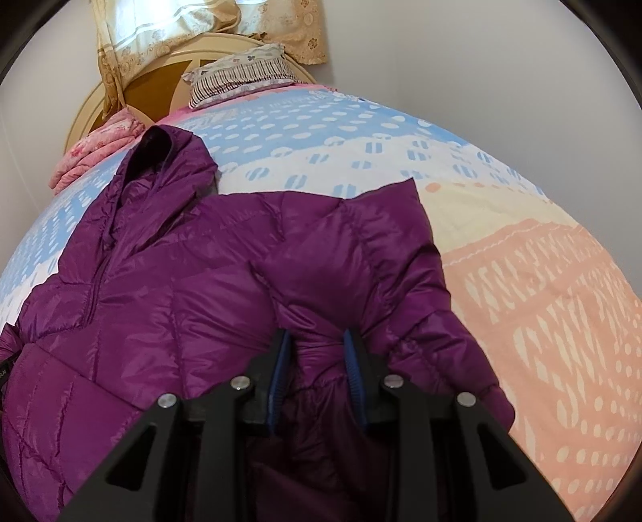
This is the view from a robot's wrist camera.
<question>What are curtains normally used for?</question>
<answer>Covering windows and blocking light</answer>
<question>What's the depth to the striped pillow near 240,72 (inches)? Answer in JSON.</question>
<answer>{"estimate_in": 35.6}</answer>
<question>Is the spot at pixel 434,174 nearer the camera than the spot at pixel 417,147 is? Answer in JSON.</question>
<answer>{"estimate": true}</answer>
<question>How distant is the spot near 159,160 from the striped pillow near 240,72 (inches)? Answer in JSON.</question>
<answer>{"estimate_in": 42.5}</answer>
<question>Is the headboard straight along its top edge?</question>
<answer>No, the headboard has a curved, arched top.</answer>
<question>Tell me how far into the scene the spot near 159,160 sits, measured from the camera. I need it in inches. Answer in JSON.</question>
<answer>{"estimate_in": 11.0}</answer>
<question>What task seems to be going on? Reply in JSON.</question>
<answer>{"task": "handling or folding a purple puffer jacket on a bed"}</answer>
